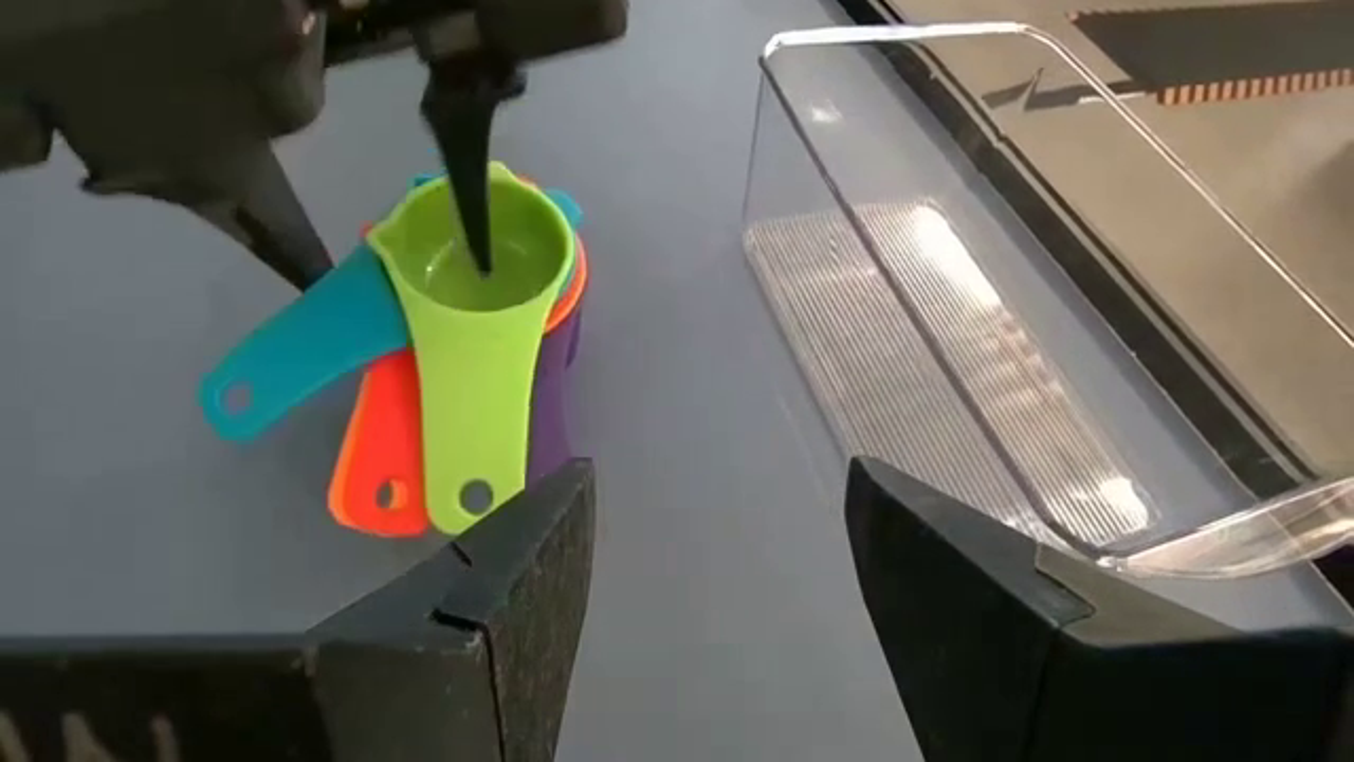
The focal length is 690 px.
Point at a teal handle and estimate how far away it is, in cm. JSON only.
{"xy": [341, 327], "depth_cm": 22.5}
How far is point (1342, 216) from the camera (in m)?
1.92
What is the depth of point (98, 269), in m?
0.30
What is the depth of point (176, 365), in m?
0.28
